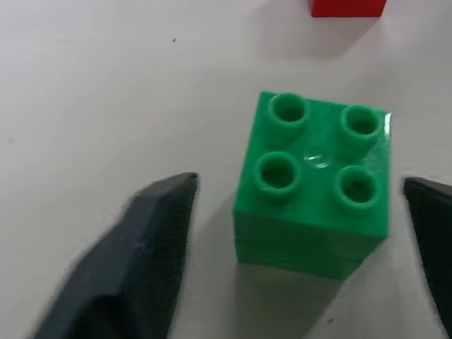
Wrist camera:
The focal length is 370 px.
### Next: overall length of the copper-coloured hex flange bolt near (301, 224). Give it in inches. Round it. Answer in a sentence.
I can't find the copper-coloured hex flange bolt in this picture.

### At which pixel can you see the green cube, and how far away, in inches?
(313, 185), 3 in

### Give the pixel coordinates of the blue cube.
I don't see any blue cube in this image.

